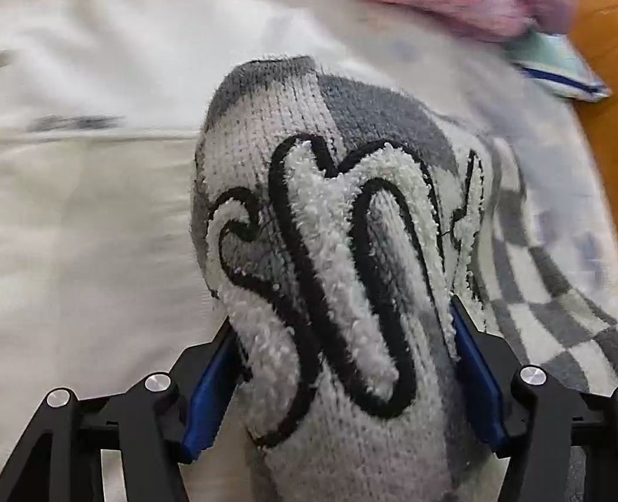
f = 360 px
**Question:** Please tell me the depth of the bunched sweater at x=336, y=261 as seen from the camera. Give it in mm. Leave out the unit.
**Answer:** 78

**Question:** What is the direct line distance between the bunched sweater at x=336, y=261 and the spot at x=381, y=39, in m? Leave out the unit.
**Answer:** 0.469

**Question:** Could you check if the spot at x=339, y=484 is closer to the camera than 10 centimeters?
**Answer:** Yes

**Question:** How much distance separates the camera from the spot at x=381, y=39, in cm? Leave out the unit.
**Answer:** 43.2

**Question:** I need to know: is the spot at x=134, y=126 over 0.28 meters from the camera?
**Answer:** No

